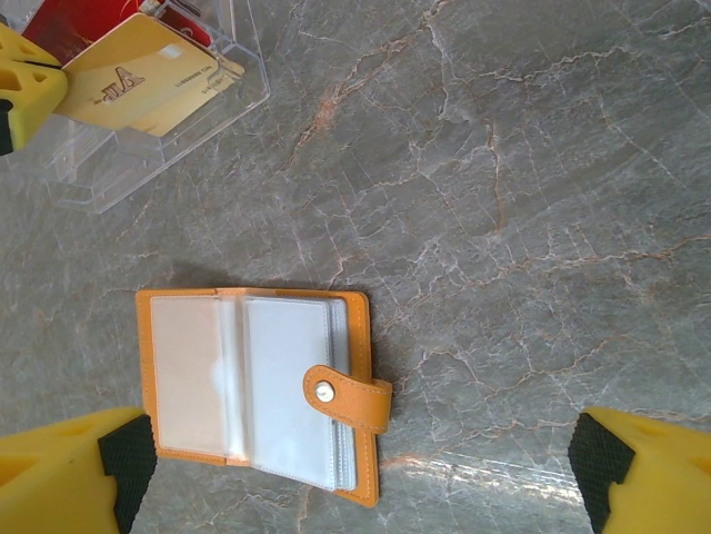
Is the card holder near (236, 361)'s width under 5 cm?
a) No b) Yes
a

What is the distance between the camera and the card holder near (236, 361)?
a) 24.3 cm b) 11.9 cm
a

